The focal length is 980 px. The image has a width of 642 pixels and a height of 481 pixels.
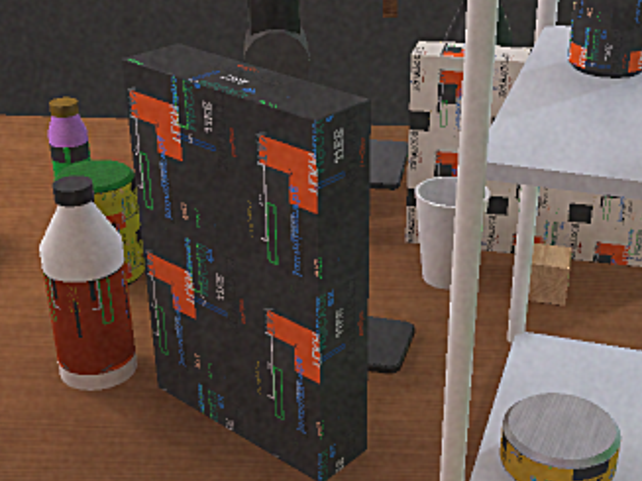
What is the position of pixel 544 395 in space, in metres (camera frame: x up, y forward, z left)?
(-0.117, 0.731, -0.169)

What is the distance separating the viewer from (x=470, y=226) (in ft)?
1.705

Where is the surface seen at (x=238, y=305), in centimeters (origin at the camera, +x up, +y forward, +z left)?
(-4.6, 70.6, 5.8)

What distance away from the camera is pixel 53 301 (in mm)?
795

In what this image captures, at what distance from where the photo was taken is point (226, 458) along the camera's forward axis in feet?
2.441

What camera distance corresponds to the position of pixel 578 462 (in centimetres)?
66.5

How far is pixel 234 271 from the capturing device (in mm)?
695

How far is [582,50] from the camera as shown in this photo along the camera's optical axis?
0.631 meters

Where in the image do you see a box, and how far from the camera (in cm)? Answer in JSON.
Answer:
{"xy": [256, 248], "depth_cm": 66.9}

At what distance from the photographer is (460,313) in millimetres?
545

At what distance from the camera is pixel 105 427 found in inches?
30.75
